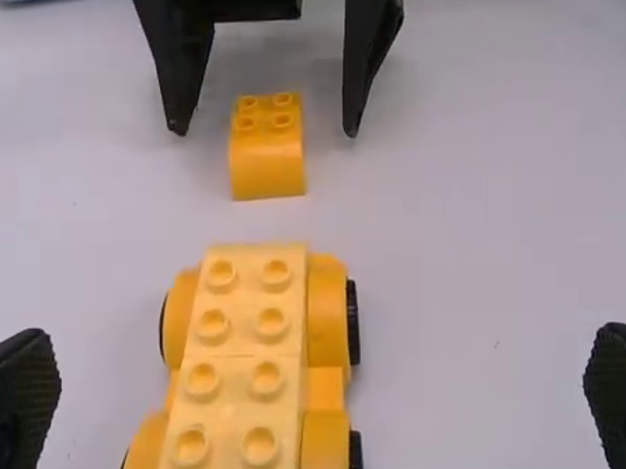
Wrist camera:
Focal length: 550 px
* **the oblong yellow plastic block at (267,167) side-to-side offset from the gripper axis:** 1 in left
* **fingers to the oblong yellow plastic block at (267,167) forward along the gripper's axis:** 5 in
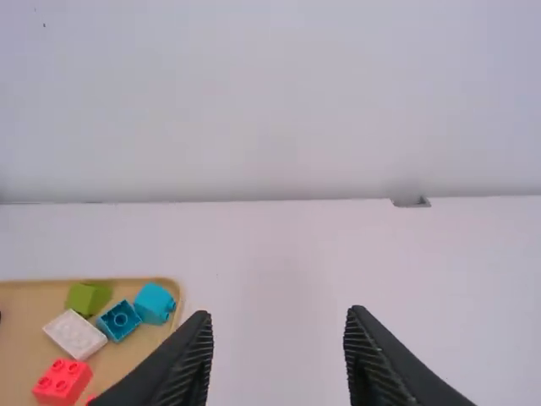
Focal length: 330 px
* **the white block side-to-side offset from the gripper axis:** 8 in left
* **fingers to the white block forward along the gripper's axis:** 7 in
